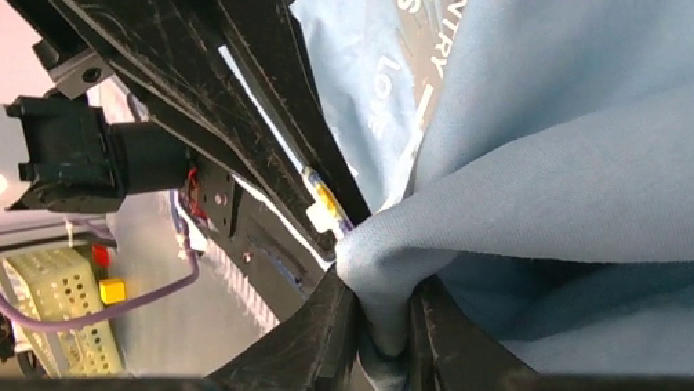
[request] Which way to the shirt at <526, 167> from the tool tip, left or right? Tell me briefly.
[reply] Right.
